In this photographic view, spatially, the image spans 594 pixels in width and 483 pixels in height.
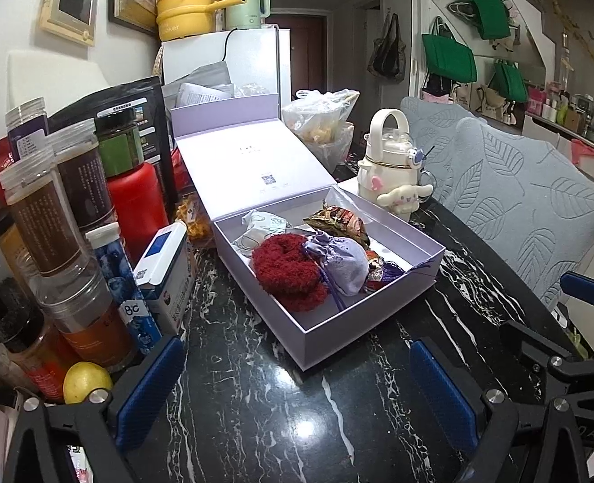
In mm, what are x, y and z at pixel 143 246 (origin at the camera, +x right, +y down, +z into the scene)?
(-194, 5, 312)

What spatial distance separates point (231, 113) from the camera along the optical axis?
49.0cm

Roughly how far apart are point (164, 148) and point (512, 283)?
60.7cm

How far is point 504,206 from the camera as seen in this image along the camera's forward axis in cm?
47.6

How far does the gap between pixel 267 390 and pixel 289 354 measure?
0.045 metres

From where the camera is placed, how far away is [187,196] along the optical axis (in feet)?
1.452

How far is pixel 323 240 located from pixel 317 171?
0.738 ft

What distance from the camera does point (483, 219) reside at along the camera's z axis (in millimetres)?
521

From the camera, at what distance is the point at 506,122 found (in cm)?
179.1

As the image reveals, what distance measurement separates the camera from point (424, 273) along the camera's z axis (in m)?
0.302

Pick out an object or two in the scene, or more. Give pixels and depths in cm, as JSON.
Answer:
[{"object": "tube", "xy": [125, 288], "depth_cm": 20.8}, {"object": "black marble desk", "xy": [278, 425], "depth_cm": 19.8}]

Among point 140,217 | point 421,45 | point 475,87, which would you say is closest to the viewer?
point 140,217

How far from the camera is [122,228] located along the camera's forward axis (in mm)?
284

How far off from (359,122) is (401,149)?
297.0 centimetres

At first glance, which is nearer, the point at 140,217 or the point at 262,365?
the point at 262,365

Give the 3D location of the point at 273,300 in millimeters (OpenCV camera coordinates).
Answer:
(-22, 55, 250)

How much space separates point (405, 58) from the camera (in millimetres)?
1699

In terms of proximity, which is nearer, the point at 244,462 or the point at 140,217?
the point at 244,462
